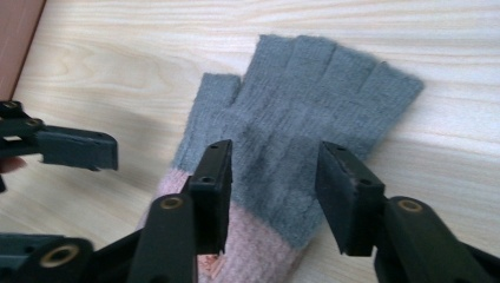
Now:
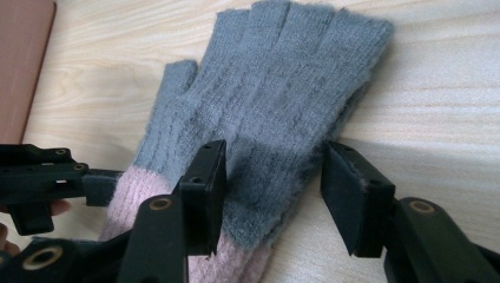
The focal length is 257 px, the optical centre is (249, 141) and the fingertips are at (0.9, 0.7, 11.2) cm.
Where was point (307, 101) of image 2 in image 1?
[352, 134]
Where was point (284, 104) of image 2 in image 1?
[331, 132]
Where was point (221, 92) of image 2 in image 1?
[269, 112]
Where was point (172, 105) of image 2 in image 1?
[219, 116]
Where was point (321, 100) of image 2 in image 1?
[364, 135]
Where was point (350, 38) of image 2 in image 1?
[390, 87]
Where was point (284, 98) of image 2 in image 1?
[331, 127]
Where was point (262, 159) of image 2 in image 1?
[312, 176]
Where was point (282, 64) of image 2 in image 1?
[328, 97]
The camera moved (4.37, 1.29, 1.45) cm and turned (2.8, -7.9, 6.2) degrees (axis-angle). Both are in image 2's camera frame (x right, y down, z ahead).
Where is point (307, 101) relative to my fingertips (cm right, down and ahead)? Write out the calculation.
In image 1: (352, 134)
Lens distortion: small
Corrected for the turn = (352, 134) rotated by (-2.8, 7.9, -6.2) degrees = (395, 133)
Shift in x = 395 - 307 = 88 px
Pixels from centre = 395 - 249 = 146 px
Depth = (focal length * move right - pixels from centre * move ahead) / shift = (257 * 4.37 - 146 * 1.45) / 88 = (1123.09 - 211.7) / 88 = 911.39 / 88 = 10.4 cm
Right of the camera = (x - centre x) * depth / focal length = (307 - 249) * 10.4 / 257 = 2.3 cm
Down from the camera = (y - centre y) * depth / focal length = (101 - 141) * 10.4 / 257 = -1.6 cm
Offset = (right, down, depth) - fingertips = (2.3, -1.6, 10.4) - (0.9, 0.7, 11.2) = (1.4, -2.3, -0.8) cm
If I closed now, would that point be between the fingertips? no
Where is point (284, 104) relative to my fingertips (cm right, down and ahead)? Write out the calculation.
In image 1: (331, 132)
Lens distortion: small
Corrected for the turn = (331, 132) rotated by (-2.8, 7.9, -6.2) degrees = (371, 133)
Shift in x = 371 - 284 = 87 px
Pixels from centre = 371 - 249 = 122 px
Depth = (focal length * move right - pixels from centre * move ahead) / shift = (257 * 4.37 - 122 * 1.45) / 87 = (1123.09 - 176.9) / 87 = 946.19 / 87 = 10.9 cm
Right of the camera = (x - centre x) * depth / focal length = (284 - 249) * 10.9 / 257 = 1.5 cm
Down from the camera = (y - centre y) * depth / focal length = (104 - 141) * 10.9 / 257 = -1.6 cm
Offset = (right, down, depth) - fingertips = (1.5, -1.6, 10.9) - (0.9, 0.7, 11.2) = (0.6, -2.3, -0.3) cm
If I closed now, would that point be between the fingertips? no
